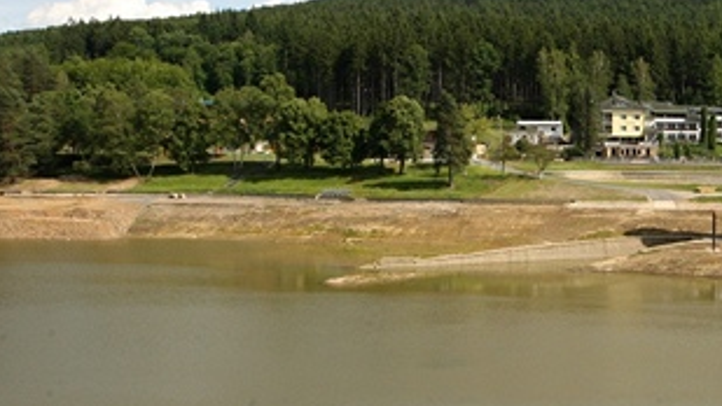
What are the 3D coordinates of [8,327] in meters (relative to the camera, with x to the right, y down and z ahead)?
(-12.40, 4.46, 40.96)

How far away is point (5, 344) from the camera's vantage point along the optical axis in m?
37.8

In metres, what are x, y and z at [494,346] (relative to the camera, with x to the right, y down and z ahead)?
(4.44, 4.80, 36.66)

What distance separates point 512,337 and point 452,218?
118ft

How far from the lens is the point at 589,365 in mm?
33724

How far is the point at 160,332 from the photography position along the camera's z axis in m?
39.8

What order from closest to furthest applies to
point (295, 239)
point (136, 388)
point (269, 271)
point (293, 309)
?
1. point (136, 388)
2. point (293, 309)
3. point (269, 271)
4. point (295, 239)

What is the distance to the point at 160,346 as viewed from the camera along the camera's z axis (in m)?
37.1

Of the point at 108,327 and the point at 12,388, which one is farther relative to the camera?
the point at 108,327

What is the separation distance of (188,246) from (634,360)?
4205cm

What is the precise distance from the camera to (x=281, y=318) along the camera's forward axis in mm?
42727

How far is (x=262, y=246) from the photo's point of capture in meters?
70.9

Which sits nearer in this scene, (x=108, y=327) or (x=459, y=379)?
(x=459, y=379)

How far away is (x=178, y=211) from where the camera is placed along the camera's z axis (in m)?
80.7

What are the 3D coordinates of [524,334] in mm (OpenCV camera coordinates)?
(5832, 4720, 39143)

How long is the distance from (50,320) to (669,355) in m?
22.7

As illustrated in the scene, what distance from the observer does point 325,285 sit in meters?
52.4

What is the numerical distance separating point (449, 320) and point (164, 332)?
1040 centimetres

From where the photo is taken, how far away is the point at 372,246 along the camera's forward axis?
229 feet

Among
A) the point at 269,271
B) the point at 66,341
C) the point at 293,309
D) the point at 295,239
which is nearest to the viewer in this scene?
the point at 66,341

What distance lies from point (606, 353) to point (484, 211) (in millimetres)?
39636

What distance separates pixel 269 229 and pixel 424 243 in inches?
473

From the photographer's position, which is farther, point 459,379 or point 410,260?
point 410,260
